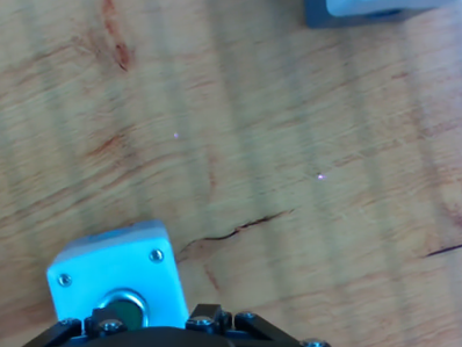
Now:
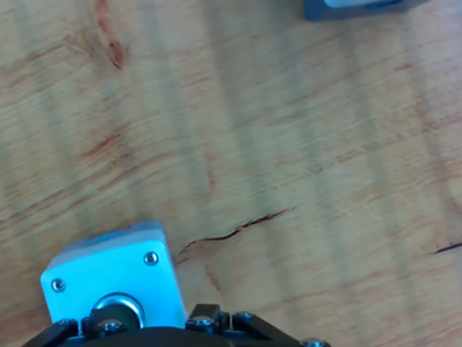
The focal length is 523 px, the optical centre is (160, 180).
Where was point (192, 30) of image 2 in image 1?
[196, 34]
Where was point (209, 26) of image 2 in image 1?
[213, 30]
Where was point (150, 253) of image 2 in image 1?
[155, 250]
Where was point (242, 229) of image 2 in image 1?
[241, 229]
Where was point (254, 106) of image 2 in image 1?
[256, 109]
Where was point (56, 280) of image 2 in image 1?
[62, 275]
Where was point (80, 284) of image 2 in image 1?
[86, 280]
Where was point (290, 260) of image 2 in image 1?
[287, 261]
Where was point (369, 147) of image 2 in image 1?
[365, 153]
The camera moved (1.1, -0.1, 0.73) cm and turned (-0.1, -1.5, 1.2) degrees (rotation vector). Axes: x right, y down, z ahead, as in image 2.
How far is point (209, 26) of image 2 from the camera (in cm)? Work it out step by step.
Match in image 1: (213, 30)
Lens distortion: small
Without the rotation = (213, 30) rotated by (0.1, 1.5, -1.2) degrees = (224, 27)
Disparity in x = 224 - 209 = 15 px
Pixels from centre = 224 - 160 = 64 px
Depth = (focal length · move right - pixels from centre · move ahead) / disparity = (523 · 1.1 - 64 · 0.73) / 15 = (575.3 - 46.72) / 15 = 528.58 / 15 = 35.2 cm
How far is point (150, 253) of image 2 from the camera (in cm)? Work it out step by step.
Match in image 1: (155, 250)
Lens distortion: small
Without the rotation = (155, 250) rotated by (0.1, 1.5, -1.2) degrees = (170, 249)
Disparity in x = 170 - 150 = 20 px
Pixels from centre = 170 - 160 = 10 px
Depth = (focal length · move right - pixels from centre · move ahead) / disparity = (523 · 1.1 - 10 · 0.73) / 20 = (575.3 - 7.3) / 20 = 568 / 20 = 28.4 cm
